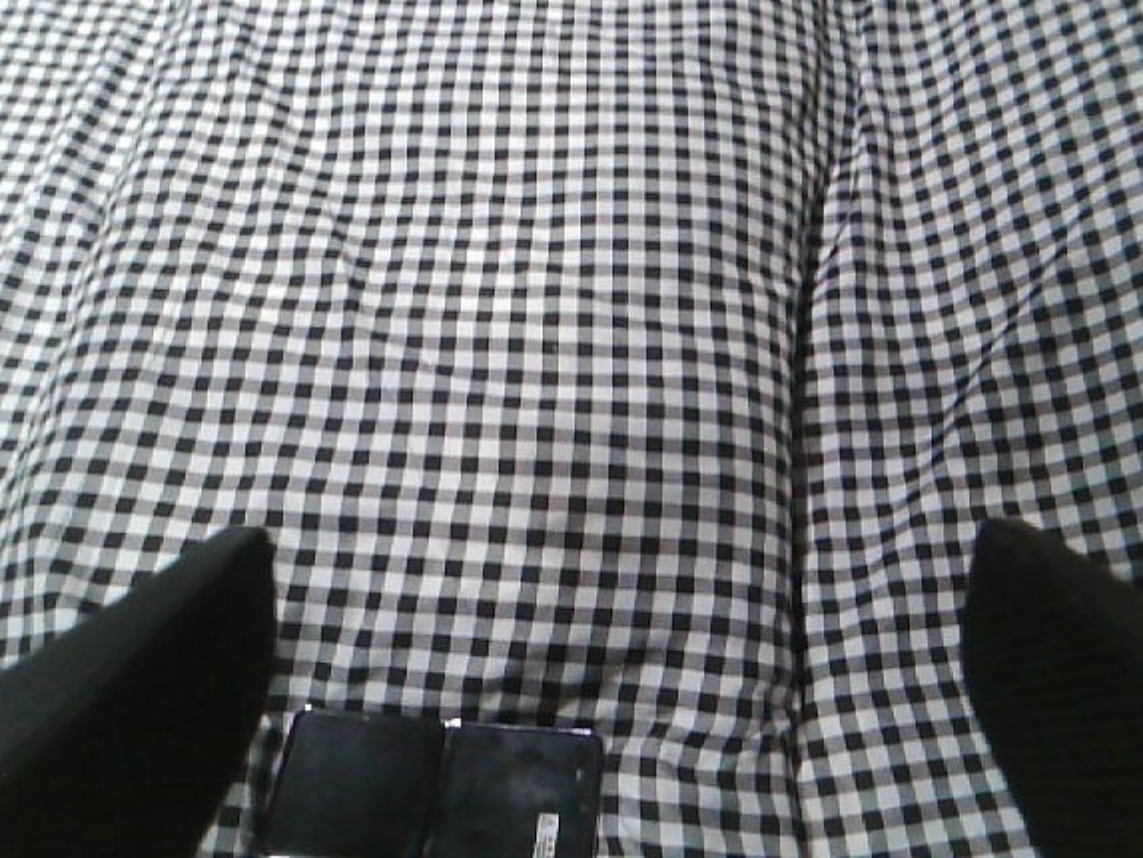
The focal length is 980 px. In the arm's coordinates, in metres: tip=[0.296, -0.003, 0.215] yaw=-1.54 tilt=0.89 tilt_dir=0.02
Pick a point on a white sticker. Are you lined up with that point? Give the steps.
White sticker: at (547, 827)
Where the gripper would land if lowered vertically: (589, 836)
Offset right in the image: about -0.021 m
Offset up in the image: about 0.005 m
Image right, in the arm's axes = (cos(yaw), sin(yaw)) = (cos(-1.54), sin(-1.54)) = (0.031, -1.000)
Image up, in the arm's axes = (-sin(yaw), cos(yaw)) = (1.000, 0.031)
Move = offset right * image right + offset up * image up = -0.021 * (0.031, -1.000) + 0.005 * (1.000, 0.031) = (0.004, 0.021) m
Target = tip + move = (0.296, -0.003) + (0.004, 0.021) = (0.300, 0.018) m
Distance to move = sqrt(0.004^2 + 0.021^2) = 0.021 m
Lined up (within 0.02 m)? 0.021 >= 0.02, so no
